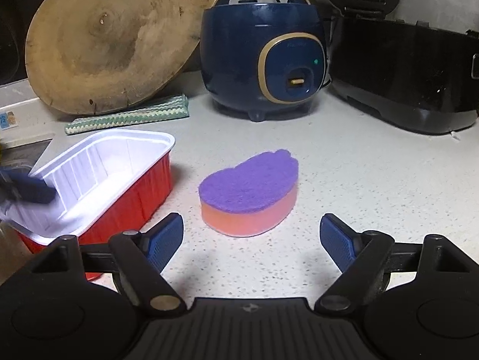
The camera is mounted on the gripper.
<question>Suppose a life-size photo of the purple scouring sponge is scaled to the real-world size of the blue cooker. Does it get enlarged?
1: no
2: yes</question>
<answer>2</answer>
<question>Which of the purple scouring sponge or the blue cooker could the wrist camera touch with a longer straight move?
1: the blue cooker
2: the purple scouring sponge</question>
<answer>1</answer>
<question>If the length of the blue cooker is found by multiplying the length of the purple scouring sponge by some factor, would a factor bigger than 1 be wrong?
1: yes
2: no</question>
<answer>2</answer>
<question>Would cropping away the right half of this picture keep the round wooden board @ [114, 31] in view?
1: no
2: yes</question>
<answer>2</answer>
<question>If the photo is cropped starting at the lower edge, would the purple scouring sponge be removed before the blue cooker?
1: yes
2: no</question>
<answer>1</answer>
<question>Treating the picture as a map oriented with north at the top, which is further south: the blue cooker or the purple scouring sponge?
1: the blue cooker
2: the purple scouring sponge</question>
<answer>2</answer>
